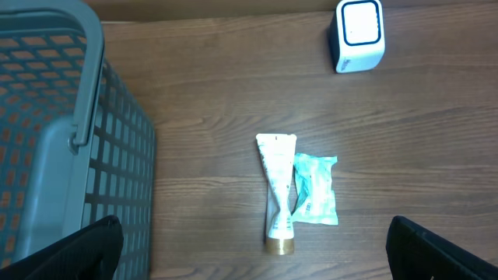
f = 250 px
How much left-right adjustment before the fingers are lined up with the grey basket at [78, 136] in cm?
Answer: 15.5 to the left
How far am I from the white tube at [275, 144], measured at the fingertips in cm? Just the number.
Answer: 38.1
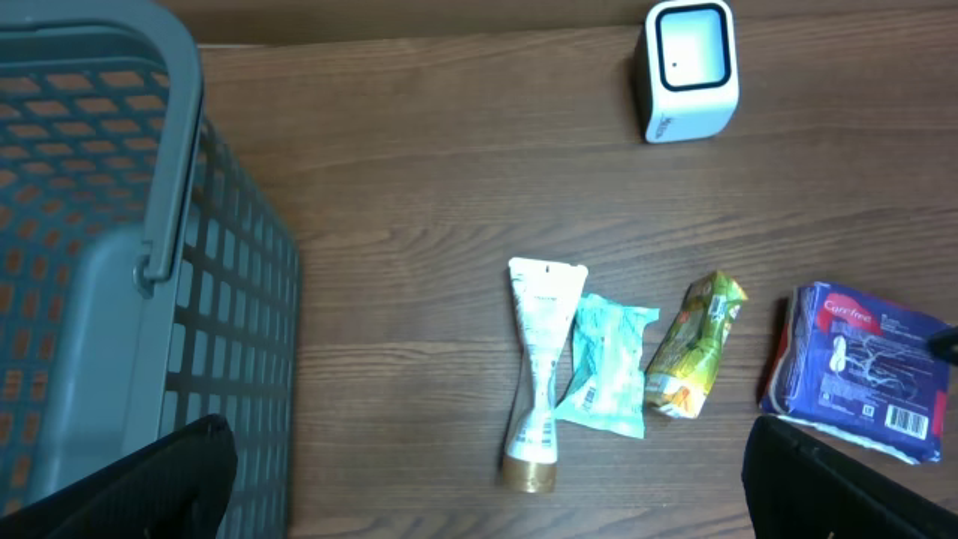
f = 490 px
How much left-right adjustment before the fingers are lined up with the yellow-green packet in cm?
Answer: 17.6 to the right
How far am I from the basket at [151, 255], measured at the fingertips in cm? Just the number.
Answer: 21.0
